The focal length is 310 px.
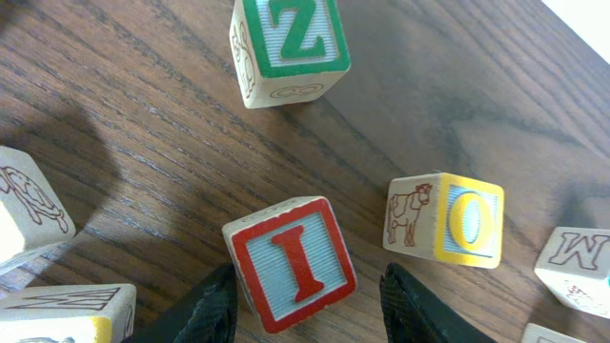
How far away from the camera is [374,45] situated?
136 millimetres

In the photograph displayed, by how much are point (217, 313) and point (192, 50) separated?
0.288ft

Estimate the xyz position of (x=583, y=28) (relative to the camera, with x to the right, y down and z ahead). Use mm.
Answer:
(166, -86, 184)

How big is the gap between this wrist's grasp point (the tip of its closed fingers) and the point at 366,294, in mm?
41

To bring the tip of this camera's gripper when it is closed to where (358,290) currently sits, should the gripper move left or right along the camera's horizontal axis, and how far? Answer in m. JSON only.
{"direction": "right", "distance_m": 0.021}

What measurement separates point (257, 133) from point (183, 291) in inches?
2.35

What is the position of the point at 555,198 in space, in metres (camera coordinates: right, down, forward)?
(0.134, 0.015, 0.165)

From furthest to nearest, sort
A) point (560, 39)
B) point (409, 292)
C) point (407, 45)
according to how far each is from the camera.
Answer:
point (560, 39) → point (407, 45) → point (409, 292)

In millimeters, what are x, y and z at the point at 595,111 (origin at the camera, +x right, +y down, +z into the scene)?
(172, -36, 183)

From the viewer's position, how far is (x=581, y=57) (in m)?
0.18

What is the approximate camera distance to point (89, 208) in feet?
0.31

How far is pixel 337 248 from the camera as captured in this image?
3.49 inches

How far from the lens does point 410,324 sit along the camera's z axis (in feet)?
0.23

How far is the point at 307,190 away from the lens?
120mm

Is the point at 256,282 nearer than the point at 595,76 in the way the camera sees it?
Yes

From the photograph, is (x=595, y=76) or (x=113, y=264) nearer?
(x=113, y=264)

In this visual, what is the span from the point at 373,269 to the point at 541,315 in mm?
100

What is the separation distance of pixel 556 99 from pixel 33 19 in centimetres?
23.9

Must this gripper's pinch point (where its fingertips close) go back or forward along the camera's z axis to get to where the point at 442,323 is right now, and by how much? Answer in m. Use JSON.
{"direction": "back", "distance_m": 0.035}

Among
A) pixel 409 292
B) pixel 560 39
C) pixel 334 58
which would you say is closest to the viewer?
pixel 409 292

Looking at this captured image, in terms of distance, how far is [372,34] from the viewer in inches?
5.37

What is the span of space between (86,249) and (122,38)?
7.0 cm

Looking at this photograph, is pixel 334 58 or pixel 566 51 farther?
pixel 566 51

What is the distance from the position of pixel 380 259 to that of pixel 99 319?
0.317ft

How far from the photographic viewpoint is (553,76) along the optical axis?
17.4 cm

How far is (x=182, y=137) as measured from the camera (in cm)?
10.7

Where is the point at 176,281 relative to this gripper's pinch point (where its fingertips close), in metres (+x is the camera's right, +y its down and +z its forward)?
(-0.042, 0.003, 0.006)
